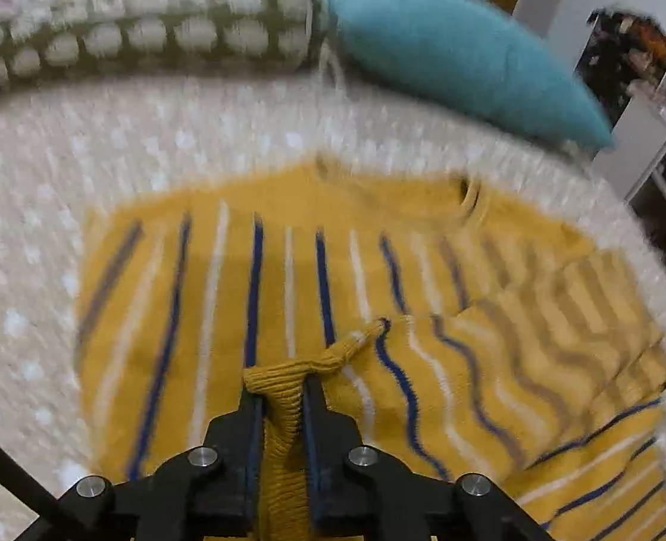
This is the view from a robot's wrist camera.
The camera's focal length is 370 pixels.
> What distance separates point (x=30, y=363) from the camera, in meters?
0.140 meters
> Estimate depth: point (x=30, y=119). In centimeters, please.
26.1 centimeters
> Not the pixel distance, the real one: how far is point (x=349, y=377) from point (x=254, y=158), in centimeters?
20.2 centimeters
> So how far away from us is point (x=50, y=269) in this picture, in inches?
7.0 inches
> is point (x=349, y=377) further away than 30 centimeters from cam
no
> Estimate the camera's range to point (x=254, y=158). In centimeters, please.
28.3 centimeters
